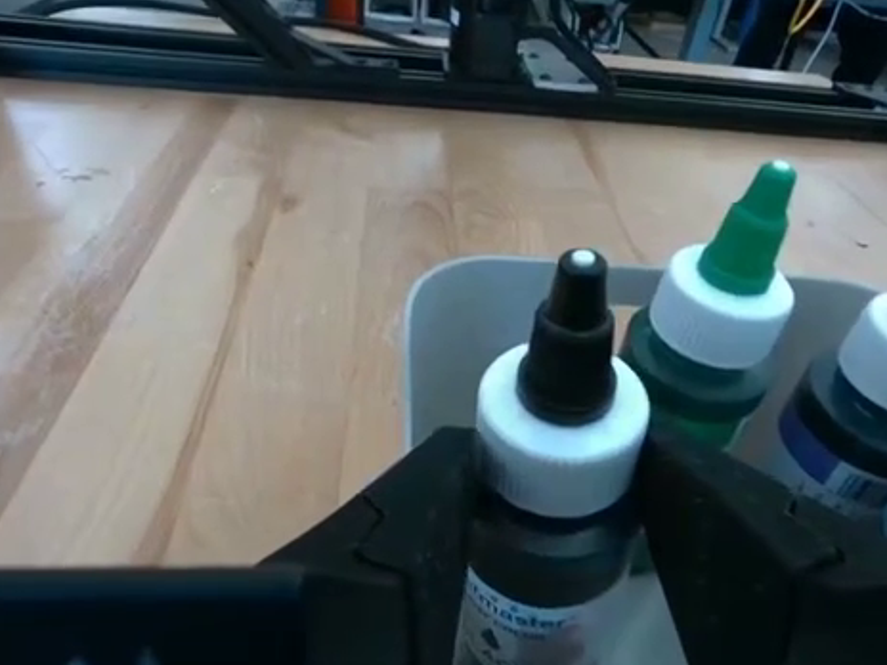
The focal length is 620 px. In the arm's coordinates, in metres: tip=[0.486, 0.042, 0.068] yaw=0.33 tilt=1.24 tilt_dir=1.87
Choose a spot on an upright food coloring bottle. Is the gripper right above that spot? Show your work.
Upright food coloring bottle: pixel (555, 474)
Where the gripper would land: (555, 440)
Gap right in the picture ≈ -0.003 m
Gap up in the picture ≈ -0.017 m
Picture right, in the arm's axes = (cos(yaw), sin(yaw)) = (cos(0.33), sin(0.33)) = (0.946, 0.324)
Picture up, in the arm's axes = (-sin(yaw), cos(yaw)) = (-0.324, 0.946)
Move = gap right × picture right + gap up × picture up = -0.003 × (0.946, 0.324) + (-0.017) × (-0.324, 0.946) = (0.003, -0.017) m
Target = tip + move = (0.486, 0.042) + (0.003, -0.017) = (0.489, 0.025) m
Distance to move = √(0.003² + (-0.017)²) = 0.017 m
Lined up (within 0.02 m)? 0.017 < 0.02, so yes
